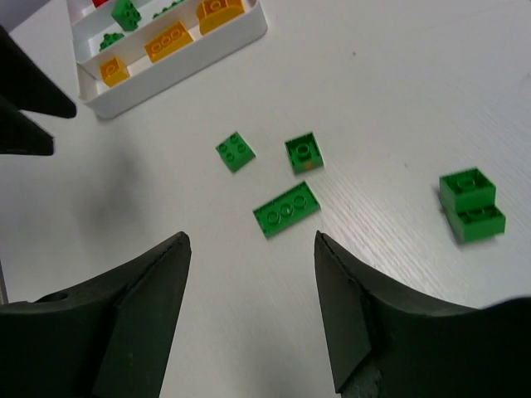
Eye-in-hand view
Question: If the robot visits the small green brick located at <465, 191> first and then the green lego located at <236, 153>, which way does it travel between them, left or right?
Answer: Left.

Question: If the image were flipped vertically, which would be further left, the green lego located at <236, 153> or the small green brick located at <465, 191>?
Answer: The green lego.

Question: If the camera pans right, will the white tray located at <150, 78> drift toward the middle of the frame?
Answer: No.

